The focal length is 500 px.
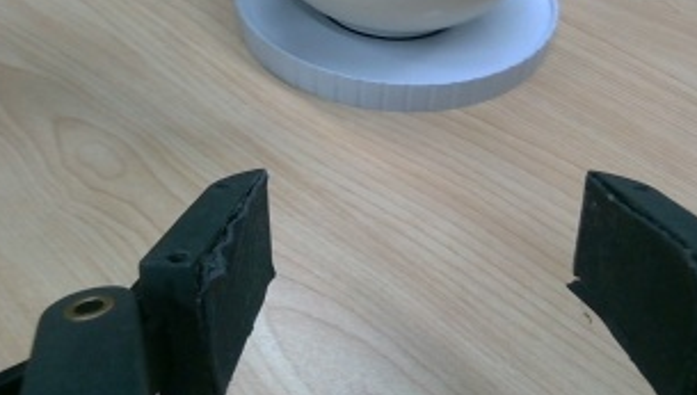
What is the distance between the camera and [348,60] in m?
0.214

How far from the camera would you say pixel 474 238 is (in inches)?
6.87

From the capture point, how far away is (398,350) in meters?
0.150

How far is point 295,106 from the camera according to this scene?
216 millimetres

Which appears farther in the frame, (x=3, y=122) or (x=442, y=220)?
(x=3, y=122)

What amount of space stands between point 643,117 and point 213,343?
0.216 meters

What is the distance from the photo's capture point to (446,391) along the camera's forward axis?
143 millimetres

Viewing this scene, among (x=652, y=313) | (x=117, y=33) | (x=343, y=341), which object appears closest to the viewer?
(x=652, y=313)

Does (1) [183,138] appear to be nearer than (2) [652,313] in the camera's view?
No

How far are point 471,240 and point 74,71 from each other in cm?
18.9

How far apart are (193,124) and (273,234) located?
0.065 meters

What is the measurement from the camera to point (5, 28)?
24.5 centimetres

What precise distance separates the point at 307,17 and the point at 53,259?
0.479 ft

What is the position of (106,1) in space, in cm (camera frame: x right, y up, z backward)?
(-12.7, 10.3, -26.2)

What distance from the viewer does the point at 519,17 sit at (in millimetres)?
237

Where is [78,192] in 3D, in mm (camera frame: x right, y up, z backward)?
(-97, 2, -186)

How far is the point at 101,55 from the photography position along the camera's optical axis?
234 mm

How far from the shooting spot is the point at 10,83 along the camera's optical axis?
22.1 centimetres

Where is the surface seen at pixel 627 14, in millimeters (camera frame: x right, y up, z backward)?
(158, 103, -265)

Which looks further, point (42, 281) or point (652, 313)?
point (42, 281)

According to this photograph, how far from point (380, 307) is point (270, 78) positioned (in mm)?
120

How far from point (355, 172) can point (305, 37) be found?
7.3 centimetres

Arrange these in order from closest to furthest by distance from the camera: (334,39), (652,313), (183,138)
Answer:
(652,313), (183,138), (334,39)
